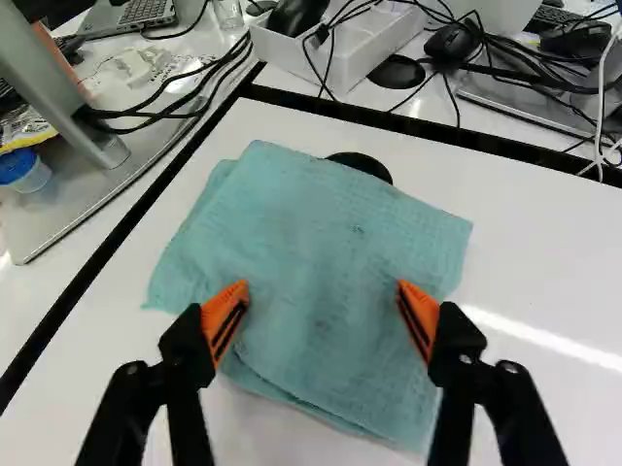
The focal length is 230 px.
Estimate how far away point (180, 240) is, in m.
0.20
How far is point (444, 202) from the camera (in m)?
0.24
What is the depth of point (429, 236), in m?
0.20
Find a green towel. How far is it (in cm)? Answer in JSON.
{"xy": [320, 242], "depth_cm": 19.8}
